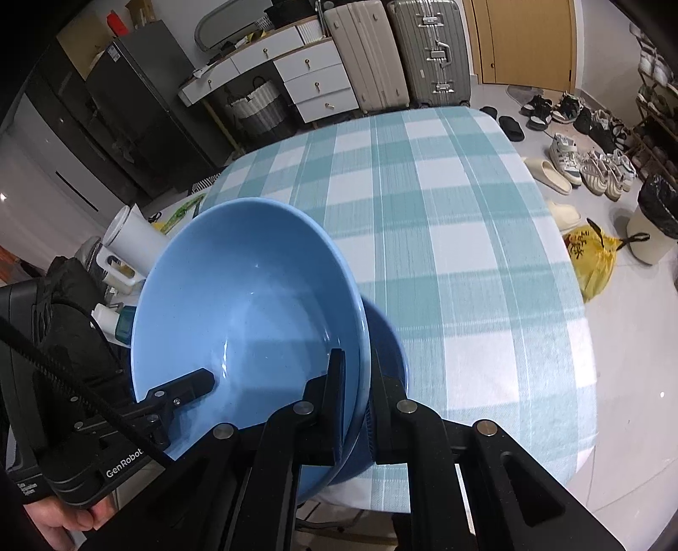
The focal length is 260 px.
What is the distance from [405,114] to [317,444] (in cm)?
61.9

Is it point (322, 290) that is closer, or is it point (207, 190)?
point (322, 290)

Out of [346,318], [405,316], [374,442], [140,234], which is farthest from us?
[140,234]

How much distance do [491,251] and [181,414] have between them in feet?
1.176

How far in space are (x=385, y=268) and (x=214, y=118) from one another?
69.93 inches

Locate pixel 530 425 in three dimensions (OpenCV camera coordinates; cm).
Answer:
(18.3, 13.5, 19.2)

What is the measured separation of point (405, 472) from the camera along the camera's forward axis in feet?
0.698

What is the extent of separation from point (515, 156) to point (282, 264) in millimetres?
429

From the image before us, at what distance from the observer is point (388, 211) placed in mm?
361

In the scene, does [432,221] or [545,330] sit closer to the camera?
[545,330]

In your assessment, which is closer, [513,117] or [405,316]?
[405,316]

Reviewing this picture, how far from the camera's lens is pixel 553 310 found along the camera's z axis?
23.1 cm

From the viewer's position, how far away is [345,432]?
96 millimetres

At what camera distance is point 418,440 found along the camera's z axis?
0.063 meters

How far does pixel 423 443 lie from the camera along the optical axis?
0.203 feet

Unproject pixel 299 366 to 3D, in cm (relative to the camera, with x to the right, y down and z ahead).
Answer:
(-3.6, 5.2, 17.6)

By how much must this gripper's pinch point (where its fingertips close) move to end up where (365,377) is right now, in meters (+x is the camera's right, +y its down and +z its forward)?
(0.004, -0.005, -0.034)

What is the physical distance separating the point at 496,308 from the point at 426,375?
0.108 m

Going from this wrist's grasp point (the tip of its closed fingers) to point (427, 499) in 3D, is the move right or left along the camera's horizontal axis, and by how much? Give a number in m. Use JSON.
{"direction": "right", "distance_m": 0.016}

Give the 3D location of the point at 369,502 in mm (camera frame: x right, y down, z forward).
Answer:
(20, 217, 205)

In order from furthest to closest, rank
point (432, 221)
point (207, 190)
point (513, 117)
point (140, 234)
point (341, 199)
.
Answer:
1. point (513, 117)
2. point (207, 190)
3. point (140, 234)
4. point (341, 199)
5. point (432, 221)

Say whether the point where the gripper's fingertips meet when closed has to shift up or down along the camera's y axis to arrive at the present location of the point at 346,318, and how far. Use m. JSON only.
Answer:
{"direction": "up", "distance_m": 0.022}

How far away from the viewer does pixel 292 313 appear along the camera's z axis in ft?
0.609

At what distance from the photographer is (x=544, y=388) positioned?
0.202 m

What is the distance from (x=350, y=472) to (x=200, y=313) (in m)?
0.163

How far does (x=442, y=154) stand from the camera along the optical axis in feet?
1.262

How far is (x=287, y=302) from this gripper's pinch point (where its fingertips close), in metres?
0.081
